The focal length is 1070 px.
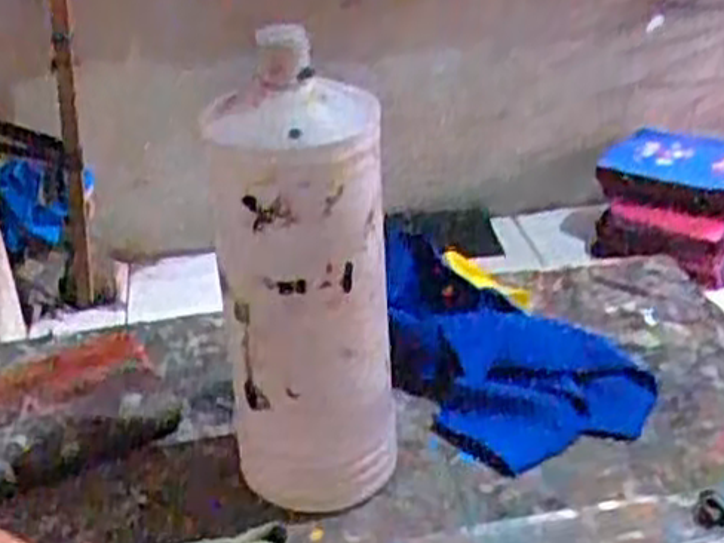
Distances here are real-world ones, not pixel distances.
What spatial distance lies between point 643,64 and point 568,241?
0.406 metres

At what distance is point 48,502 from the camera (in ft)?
1.828

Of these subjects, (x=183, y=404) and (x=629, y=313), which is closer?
(x=183, y=404)

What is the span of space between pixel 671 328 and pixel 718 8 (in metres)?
1.894

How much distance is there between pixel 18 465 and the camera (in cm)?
56.9

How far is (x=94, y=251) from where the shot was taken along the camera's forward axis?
2.028m

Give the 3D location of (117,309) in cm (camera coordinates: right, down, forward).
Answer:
(-48.2, 7.5, 210.3)

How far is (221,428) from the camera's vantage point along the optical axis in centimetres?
61.8

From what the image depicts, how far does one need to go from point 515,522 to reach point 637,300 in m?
0.243

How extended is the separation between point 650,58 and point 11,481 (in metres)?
2.017

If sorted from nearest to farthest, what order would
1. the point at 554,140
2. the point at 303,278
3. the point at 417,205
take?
the point at 303,278, the point at 417,205, the point at 554,140

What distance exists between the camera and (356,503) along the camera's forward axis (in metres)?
0.548

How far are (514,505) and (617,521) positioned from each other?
0.050m

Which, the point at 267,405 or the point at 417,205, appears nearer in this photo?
the point at 267,405

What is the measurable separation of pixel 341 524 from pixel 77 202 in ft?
5.133

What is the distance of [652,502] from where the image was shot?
1.774 feet

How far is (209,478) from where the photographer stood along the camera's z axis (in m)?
0.593

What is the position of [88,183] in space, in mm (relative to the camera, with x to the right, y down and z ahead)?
(-512, -165, 1987)

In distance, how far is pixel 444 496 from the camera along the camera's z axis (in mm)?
552

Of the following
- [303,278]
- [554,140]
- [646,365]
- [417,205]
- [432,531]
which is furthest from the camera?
[554,140]

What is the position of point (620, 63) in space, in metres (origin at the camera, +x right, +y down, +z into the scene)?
(0.539, -0.435, 2.268)

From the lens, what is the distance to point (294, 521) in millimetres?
554
